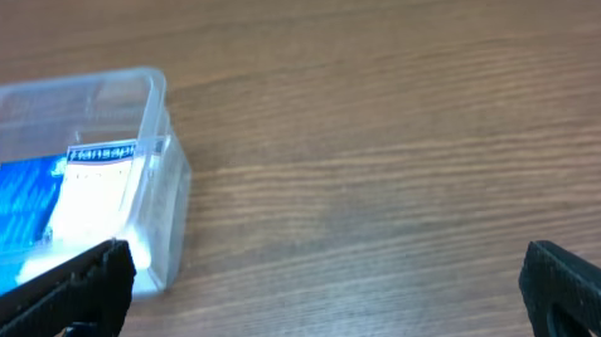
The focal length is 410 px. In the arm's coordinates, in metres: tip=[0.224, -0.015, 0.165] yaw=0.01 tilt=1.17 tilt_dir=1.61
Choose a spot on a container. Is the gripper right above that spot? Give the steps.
Container: at (20, 121)
Where the gripper would land: below the image
Gap right in the image ≈ -0.231 m
Gap up in the image ≈ 0.158 m
Image right, in the arm's axes = (cos(yaw), sin(yaw)) = (cos(0.01), sin(0.01)) = (1.000, 0.010)
Image up, in the arm's axes = (-sin(yaw), cos(yaw)) = (-0.010, 1.000)
Move = gap right × image right + gap up × image up = -0.231 × (1.000, 0.010) + 0.158 × (-0.010, 1.000) = (-0.233, 0.156) m
New position = tip + move = (0.224, -0.015) + (-0.233, 0.156) = (-0.009, 0.141) m
Distance to move = √((-0.233)² + 0.156²) = 0.280 m
Lined up (within 0.02 m)? 0.280 ≥ 0.02, so no
